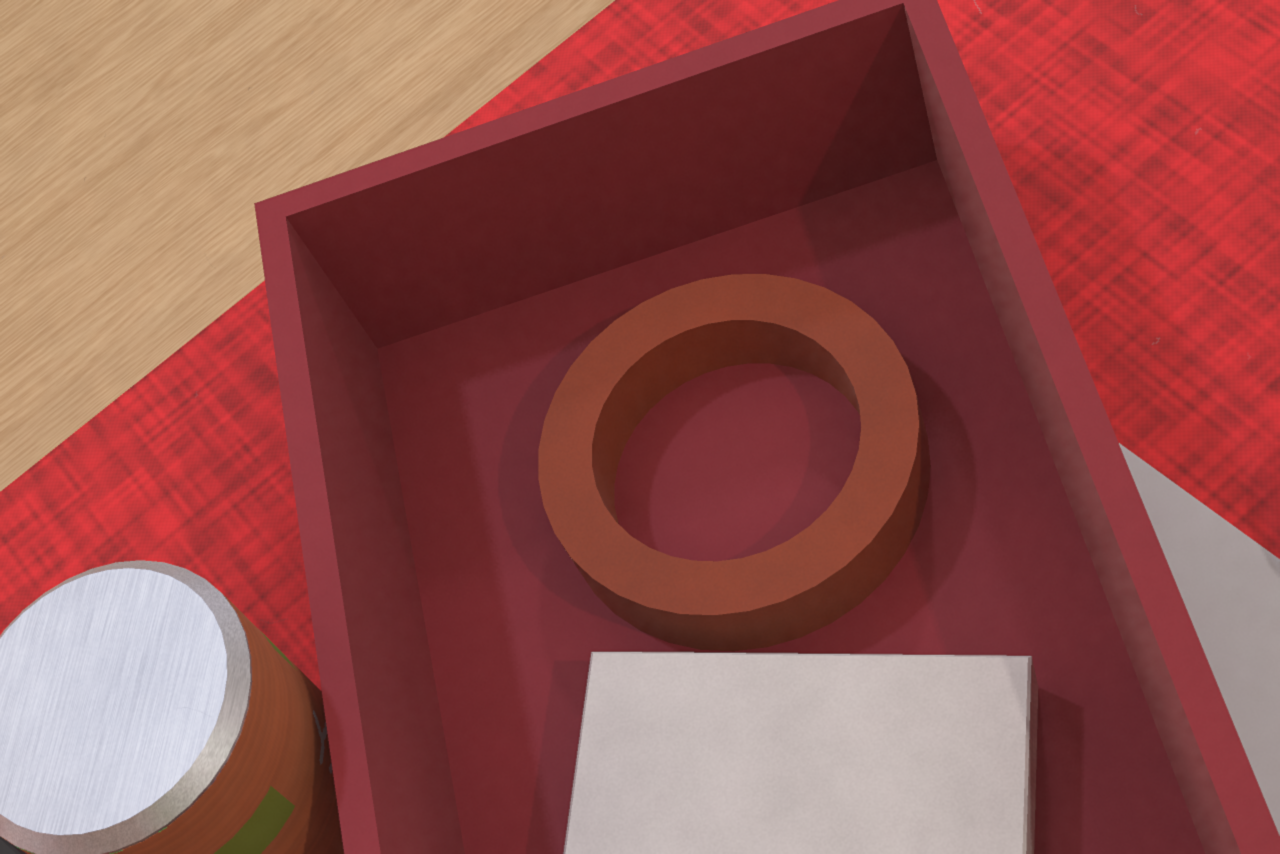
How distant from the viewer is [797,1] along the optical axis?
2.176 ft

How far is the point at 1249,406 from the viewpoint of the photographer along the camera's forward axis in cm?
55.0

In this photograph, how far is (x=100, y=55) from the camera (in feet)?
5.66

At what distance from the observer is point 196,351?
0.66m

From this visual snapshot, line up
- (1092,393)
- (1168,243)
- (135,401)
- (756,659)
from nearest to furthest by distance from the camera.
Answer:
(1092,393) < (756,659) < (1168,243) < (135,401)

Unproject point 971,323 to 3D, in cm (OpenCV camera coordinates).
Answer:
(9.6, -3.0, 58.1)

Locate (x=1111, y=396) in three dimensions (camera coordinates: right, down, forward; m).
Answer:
(0.132, -0.009, 0.562)

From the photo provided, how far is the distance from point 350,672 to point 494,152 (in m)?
0.16

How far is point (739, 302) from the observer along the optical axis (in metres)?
0.58

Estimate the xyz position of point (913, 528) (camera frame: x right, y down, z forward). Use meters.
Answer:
(0.075, 0.028, 0.550)

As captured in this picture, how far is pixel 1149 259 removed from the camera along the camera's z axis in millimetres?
581

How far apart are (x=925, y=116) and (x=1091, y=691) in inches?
7.08

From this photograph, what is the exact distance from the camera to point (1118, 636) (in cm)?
52.3

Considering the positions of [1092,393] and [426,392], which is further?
[426,392]

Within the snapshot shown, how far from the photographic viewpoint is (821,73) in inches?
22.39

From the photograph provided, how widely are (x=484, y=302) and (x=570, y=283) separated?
0.03m

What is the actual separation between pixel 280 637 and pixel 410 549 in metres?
0.05

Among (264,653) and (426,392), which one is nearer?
(264,653)

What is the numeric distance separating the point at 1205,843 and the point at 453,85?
1.22 metres

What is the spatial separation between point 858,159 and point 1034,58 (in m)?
0.07

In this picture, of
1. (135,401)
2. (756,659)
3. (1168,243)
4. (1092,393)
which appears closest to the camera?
(1092,393)

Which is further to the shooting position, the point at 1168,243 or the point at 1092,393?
the point at 1168,243

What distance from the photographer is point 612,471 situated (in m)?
0.58
